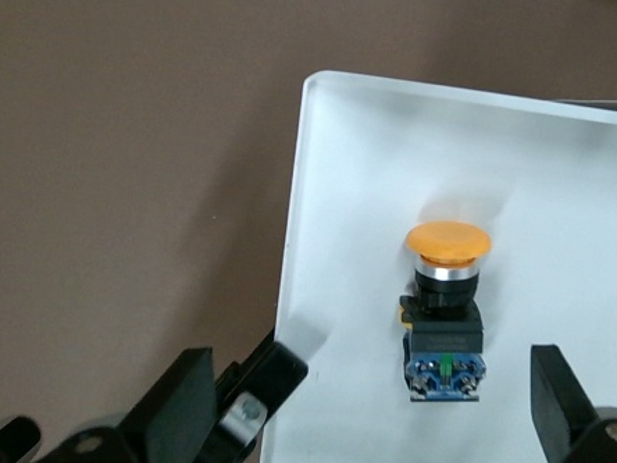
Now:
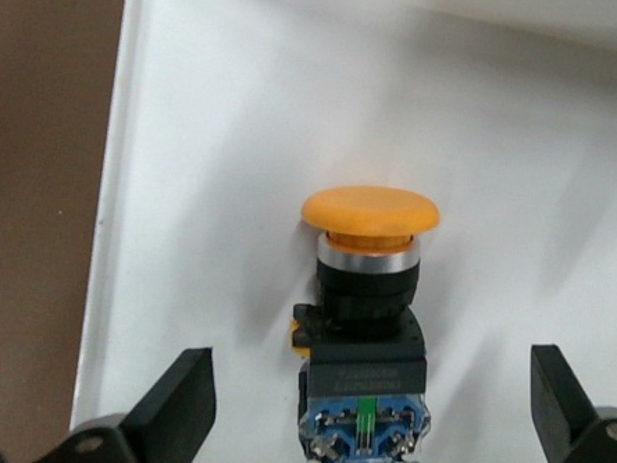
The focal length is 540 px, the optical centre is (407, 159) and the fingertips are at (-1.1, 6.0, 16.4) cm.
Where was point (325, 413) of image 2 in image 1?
[421, 362]
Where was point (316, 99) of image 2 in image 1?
[414, 167]
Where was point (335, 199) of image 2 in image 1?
[426, 234]
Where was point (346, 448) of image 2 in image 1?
[434, 384]
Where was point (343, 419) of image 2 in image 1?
[432, 366]
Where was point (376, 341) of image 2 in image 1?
[452, 320]
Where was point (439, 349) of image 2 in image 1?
[493, 326]
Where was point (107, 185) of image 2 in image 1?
[290, 223]
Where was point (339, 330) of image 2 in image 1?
[429, 313]
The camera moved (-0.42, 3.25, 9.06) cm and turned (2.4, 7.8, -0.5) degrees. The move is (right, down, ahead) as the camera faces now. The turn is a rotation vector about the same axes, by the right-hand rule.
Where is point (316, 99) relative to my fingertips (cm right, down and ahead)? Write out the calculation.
Match in image 1: (414, 167)
Lens distortion: small
Corrected for the turn = (414, 167) rotated by (-2.4, -7.8, 0.5) degrees = (340, 190)
Disparity in y = 190 - 99 = 91 px
Pixels from centre = 190 - 159 = 31 px
Depth = (focal length × move down - pixels from centre × move ahead) / disparity = (540 × 3.25 - 31 × 9.06) / 91 = (1755 - 280.86) / 91 = 1474.14 / 91 = 16.2 cm
Right of the camera = (x - centre x) × depth / focal length = (316 - 407) × 16.2 / 540 = -2.7 cm
Down from the camera = (y - centre y) × depth / focal length = (99 - 159) × 16.2 / 540 = -1.8 cm
From the fingertips = (right, down, depth) - fingertips = (-2.7, -1.8, 16.2) - (-1.1, 6.0, 16.4) = (-1.6, -7.8, -0.2) cm
Is that point where the fingertips would close? no
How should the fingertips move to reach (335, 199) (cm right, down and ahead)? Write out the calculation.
Match in image 1: (426, 234)
Lens distortion: small
Corrected for the turn = (426, 234) rotated by (-2.4, -7.8, 0.5) degrees = (351, 257)
Disparity in y = 257 - 199 = 58 px
Pixels from centre = 257 - 159 = 98 px
Depth = (focal length × move down - pixels from centre × move ahead) / disparity = (540 × 3.25 - 98 × 9.06) / 58 = (1755 - 887.88) / 58 = 867.12 / 58 = 15.0 cm
Right of the camera = (x - centre x) × depth / focal length = (335 - 407) × 15.0 / 540 = -2.0 cm
Down from the camera = (y - centre y) × depth / focal length = (199 - 159) × 15.0 / 540 = 1.1 cm
From the fingertips = (right, down, depth) - fingertips = (-2.0, 1.1, 15.0) - (-1.1, 6.0, 16.4) = (-0.9, -4.9, -1.4) cm
Is that point where the fingertips would close? no
